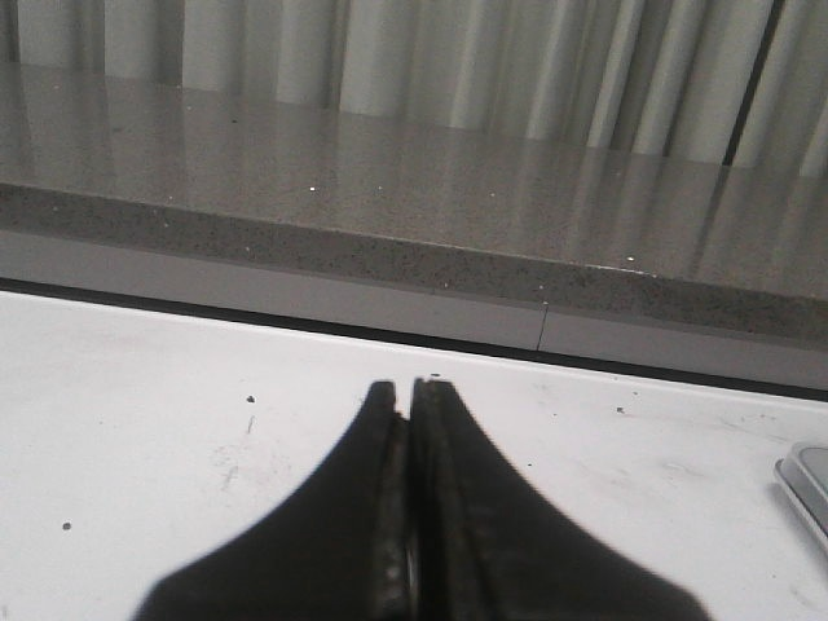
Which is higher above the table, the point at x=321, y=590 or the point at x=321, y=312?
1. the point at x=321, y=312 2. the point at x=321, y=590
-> 2. the point at x=321, y=590
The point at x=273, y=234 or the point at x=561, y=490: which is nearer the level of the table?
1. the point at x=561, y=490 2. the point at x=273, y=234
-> 1. the point at x=561, y=490
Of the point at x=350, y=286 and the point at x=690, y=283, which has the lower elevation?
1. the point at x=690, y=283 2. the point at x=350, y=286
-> 2. the point at x=350, y=286
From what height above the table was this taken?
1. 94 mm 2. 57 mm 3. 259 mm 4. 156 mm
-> 3. 259 mm
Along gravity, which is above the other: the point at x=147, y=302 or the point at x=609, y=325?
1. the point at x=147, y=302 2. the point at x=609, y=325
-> 2. the point at x=609, y=325
